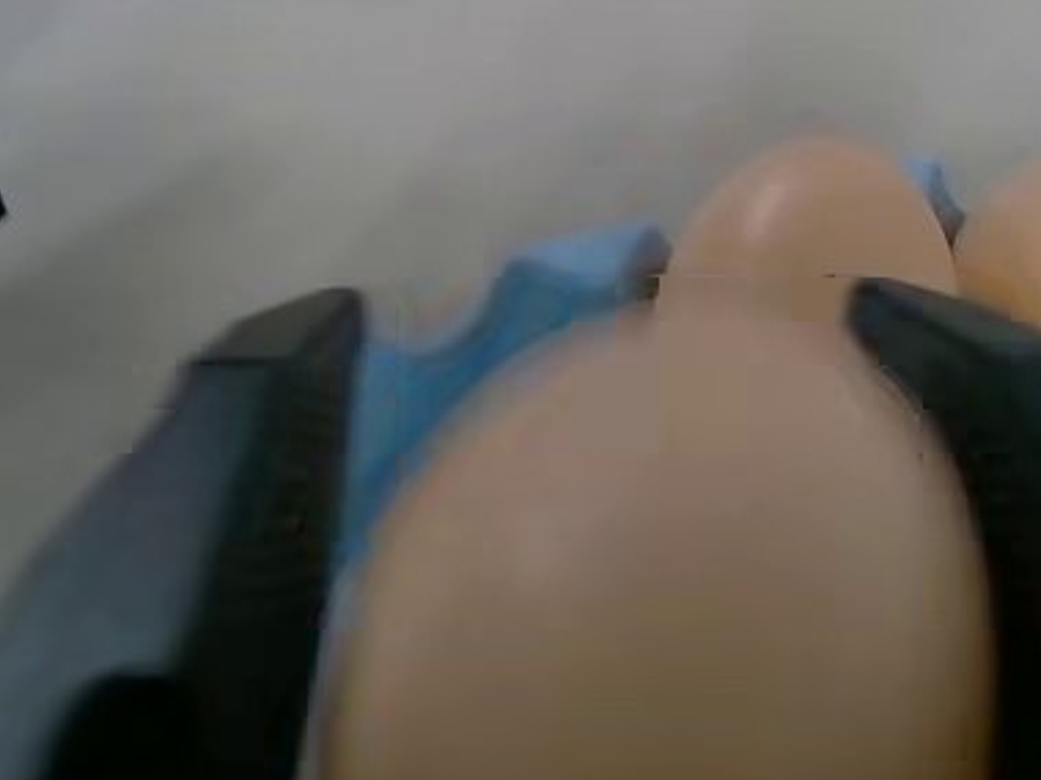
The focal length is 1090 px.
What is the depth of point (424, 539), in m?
0.072
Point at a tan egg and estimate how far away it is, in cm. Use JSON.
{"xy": [671, 644], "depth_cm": 6.3}
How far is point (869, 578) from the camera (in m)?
0.066
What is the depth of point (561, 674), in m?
0.063
